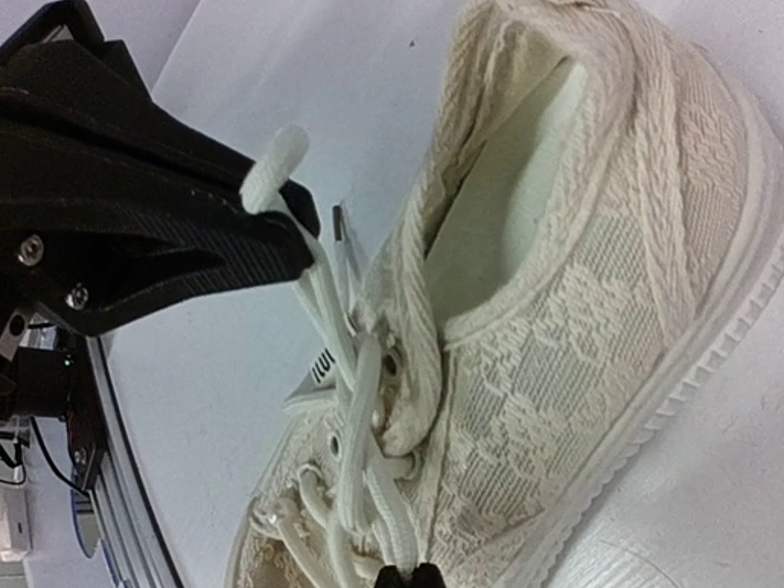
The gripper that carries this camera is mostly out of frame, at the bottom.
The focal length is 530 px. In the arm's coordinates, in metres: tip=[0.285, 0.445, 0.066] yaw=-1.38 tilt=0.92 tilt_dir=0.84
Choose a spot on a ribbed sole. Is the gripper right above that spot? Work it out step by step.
Ribbed sole: pixel (755, 264)
Going straight down, the gripper lands at: (460, 566)
Gap right in the picture ≈ 0.064 m
Gap up in the picture ≈ 0.060 m
Picture right, in the arm's axes = (cos(yaw), sin(yaw)) = (cos(-1.38), sin(-1.38)) = (0.190, -0.982)
Picture up, in the arm's axes = (-sin(yaw), cos(yaw)) = (0.982, 0.190)
Move = gap right × picture right + gap up × picture up = 0.064 × (0.190, -0.982) + 0.060 × (0.982, 0.190) = (0.071, -0.051) m
Goal = tip + move = (0.285, 0.445) + (0.071, -0.051) = (0.356, 0.394) m
Length of the move = √(0.071² + (-0.051)²) = 0.087 m
Lined up (within 0.02 m)? 0.087 ≥ 0.02, so no
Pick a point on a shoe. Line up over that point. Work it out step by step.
Shoe: pixel (591, 241)
Going straight down, the gripper lands at: (460, 566)
Gap right in the picture ≈ 0.038 m
Gap up in the picture ≈ 0.059 m
Picture right, in the arm's axes = (cos(yaw), sin(yaw)) = (cos(-1.38), sin(-1.38)) = (0.190, -0.982)
Picture up, in the arm's axes = (-sin(yaw), cos(yaw)) = (0.982, 0.190)
Move = gap right × picture right + gap up × picture up = 0.038 × (0.190, -0.982) + 0.059 × (0.982, 0.190) = (0.065, -0.026) m
Goal = tip + move = (0.285, 0.445) + (0.065, -0.026) = (0.350, 0.419) m
Length of the move = √(0.065² + (-0.026)²) = 0.070 m
Lined up before the move (within 0.02 m)? 0.070 ≥ 0.02, so no
